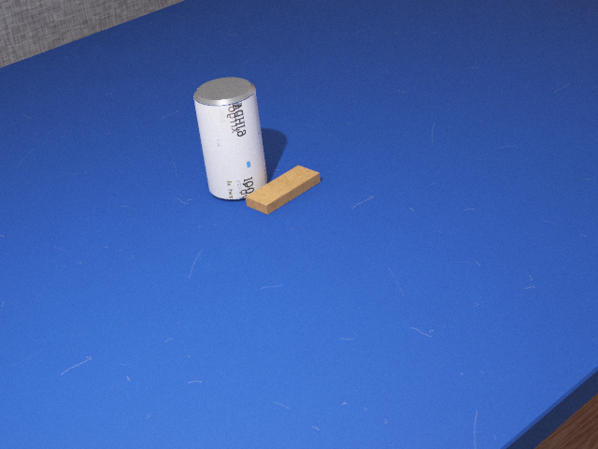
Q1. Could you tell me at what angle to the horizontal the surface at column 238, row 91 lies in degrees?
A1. 2

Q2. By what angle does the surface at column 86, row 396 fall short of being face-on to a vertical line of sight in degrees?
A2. 0

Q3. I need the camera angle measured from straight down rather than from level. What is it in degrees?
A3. 58

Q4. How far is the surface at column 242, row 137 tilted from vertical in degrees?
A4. 0

